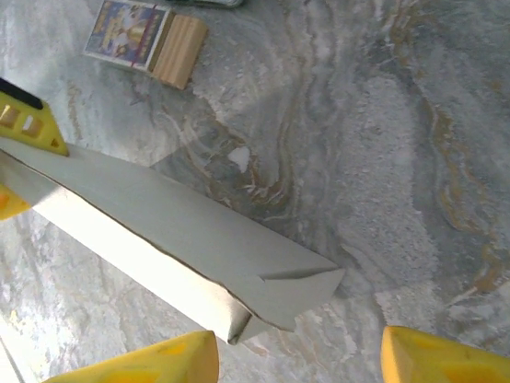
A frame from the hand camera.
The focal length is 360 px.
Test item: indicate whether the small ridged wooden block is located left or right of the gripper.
Left.
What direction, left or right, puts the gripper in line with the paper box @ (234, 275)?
Left.
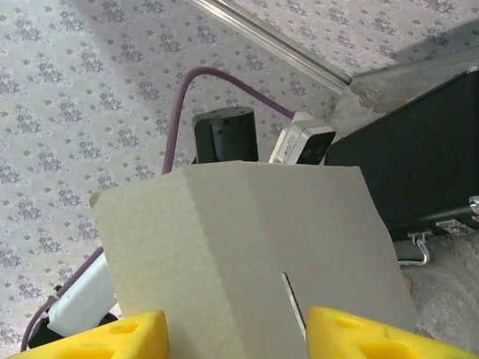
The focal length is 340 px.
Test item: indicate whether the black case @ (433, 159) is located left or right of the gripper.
Right.
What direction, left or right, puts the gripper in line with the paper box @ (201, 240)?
Left.
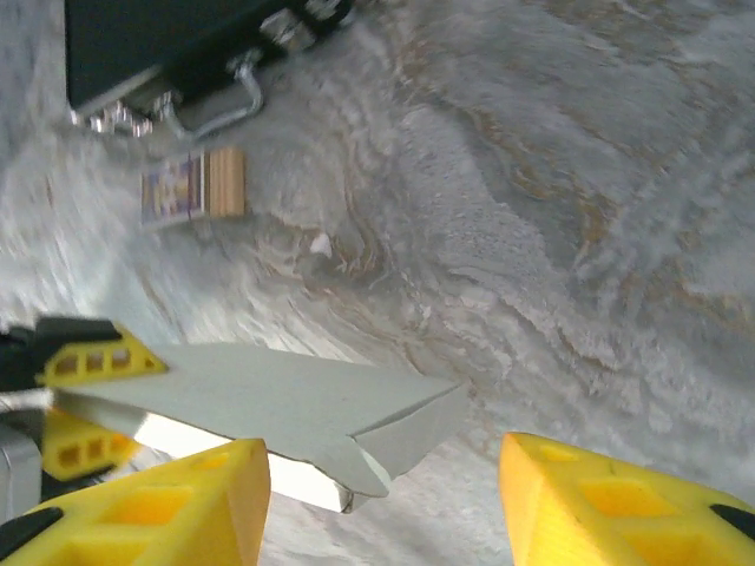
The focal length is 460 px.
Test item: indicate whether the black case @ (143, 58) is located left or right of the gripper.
Left.
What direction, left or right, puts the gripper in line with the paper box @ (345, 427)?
Left.
